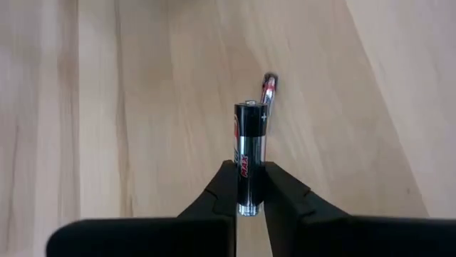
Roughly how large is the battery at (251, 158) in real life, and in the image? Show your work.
Actual span ≈ 4.9 cm
Edge pixels: (251, 101), (251, 215)
Span in pixels = 215 − 101 = 114 px
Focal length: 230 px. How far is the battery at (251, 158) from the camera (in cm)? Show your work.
Distance = focal length × actual span / span in pixels = 230 × 4.9 / 114 = 9.9 cm
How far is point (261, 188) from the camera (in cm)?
9.9
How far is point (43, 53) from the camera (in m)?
0.234
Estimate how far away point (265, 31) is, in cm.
18.0
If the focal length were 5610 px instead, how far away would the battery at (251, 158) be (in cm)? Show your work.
Distance = focal length × actual span / span in pixels = 5610 × 4.9 / 114 = 241.1 cm
